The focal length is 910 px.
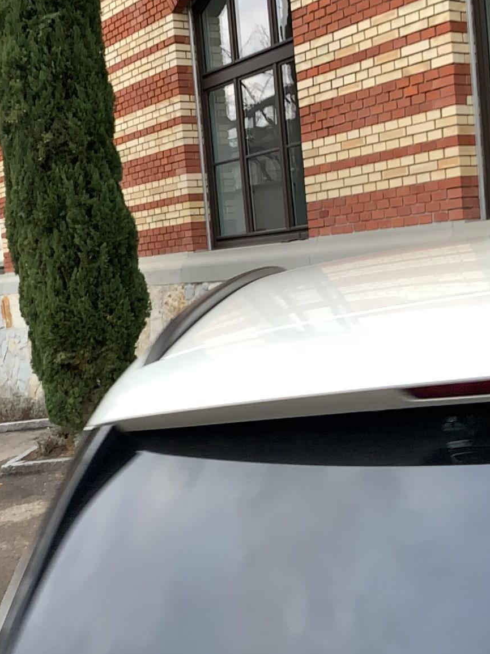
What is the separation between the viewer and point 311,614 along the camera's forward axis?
2.47 feet

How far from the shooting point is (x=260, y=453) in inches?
35.0

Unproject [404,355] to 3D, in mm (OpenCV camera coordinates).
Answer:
(146, 26, 848)

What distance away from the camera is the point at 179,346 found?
115 centimetres

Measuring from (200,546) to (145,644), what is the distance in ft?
0.32

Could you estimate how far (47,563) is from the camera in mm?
921

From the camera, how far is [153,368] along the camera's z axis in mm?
1042

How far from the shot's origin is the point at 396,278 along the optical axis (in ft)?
4.02

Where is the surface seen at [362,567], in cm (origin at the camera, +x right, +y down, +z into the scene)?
(10, 20, 76)

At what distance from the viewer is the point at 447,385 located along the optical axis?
0.79 m

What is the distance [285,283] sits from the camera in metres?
1.44

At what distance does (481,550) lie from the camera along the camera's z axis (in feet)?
2.43

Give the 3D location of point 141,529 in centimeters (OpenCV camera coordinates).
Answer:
(-10, 20, 88)
